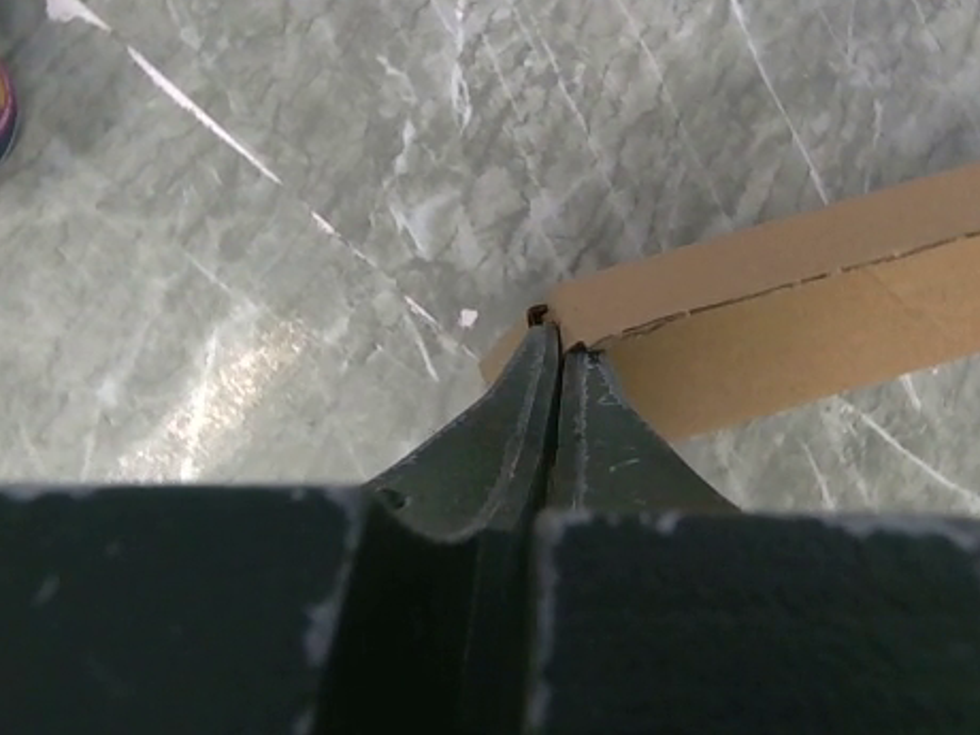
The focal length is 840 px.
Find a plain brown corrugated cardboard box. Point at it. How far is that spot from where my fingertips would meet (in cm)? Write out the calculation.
Where the fingertips would meet: pixel (569, 349), depth ≈ 14.9 cm
Plain brown corrugated cardboard box: pixel (736, 329), depth ≈ 16.3 cm
Forward = object depth − fingertip depth = 16.3 − 14.9 = 1.4 cm
Right of the fingertips ≈ 3.2 cm
Down from the fingertips ≈ -0.2 cm
Straight-line distance = √(forward² + right² + down²) = √(1.4² + 3.2² + (-0.2)²) = 3.5 cm
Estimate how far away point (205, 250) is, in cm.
26.4
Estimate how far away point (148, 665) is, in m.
0.030
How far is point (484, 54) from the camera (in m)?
0.291
